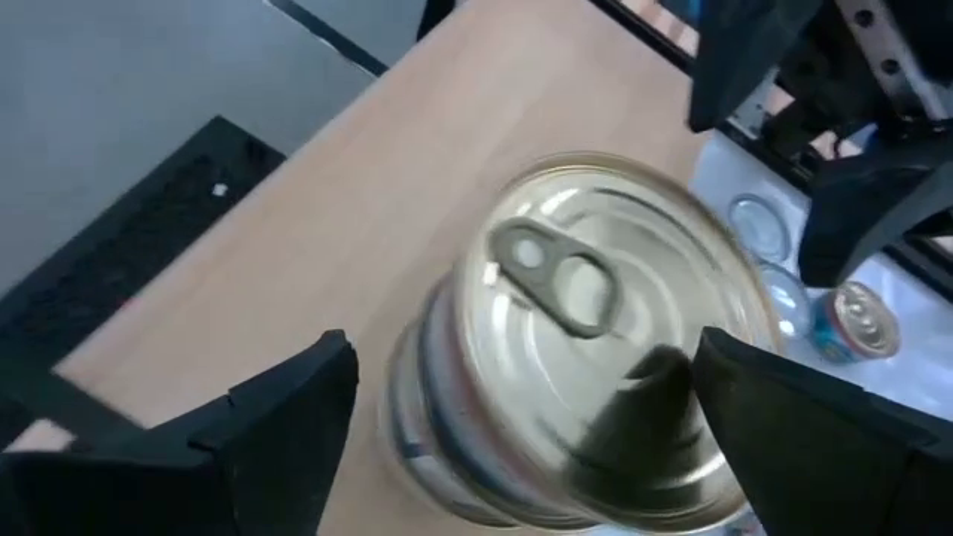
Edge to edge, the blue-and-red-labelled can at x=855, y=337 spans 88mm.
